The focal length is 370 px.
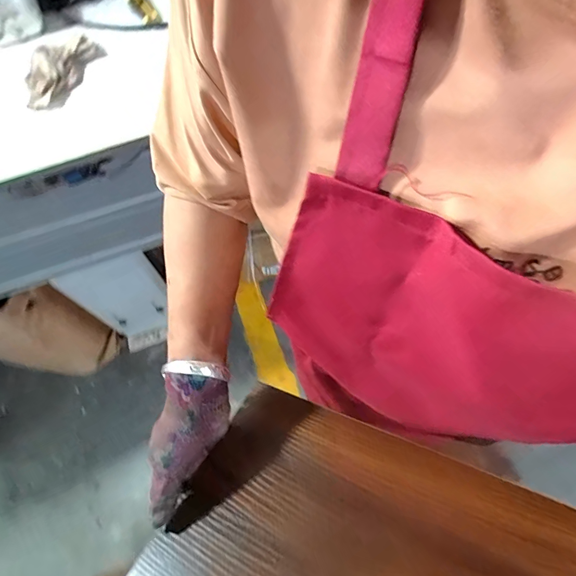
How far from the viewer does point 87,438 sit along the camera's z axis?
1380 mm

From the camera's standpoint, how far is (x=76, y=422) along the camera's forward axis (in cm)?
137.1

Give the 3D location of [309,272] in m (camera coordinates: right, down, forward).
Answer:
(0.013, -0.009, 0.218)

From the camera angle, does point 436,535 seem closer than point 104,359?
Yes

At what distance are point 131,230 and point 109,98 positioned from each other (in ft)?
1.033

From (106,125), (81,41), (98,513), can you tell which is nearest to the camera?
(81,41)

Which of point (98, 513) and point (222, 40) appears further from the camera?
point (98, 513)

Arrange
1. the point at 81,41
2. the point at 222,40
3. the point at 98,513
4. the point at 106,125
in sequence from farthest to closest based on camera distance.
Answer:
the point at 98,513 > the point at 106,125 > the point at 81,41 > the point at 222,40

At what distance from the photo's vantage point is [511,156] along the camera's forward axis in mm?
145

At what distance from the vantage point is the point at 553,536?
0.280 meters

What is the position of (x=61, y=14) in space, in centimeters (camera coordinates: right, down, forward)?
(-51.2, -62.0, 81.7)

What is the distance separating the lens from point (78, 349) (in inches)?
50.55

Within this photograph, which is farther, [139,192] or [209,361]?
[139,192]

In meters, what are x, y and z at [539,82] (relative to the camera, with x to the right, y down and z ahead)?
(0.090, -0.074, 0.131)

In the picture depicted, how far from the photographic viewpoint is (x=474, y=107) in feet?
0.459

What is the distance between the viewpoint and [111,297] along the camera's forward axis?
1130 mm

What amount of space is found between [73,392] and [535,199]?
155.1 cm

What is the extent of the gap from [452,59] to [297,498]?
33.4cm

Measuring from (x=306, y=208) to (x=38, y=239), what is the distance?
2.725ft

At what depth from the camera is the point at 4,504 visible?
1319mm

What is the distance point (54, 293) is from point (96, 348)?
1.106 feet

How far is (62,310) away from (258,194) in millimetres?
1154

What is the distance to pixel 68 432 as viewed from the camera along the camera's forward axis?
1.357m
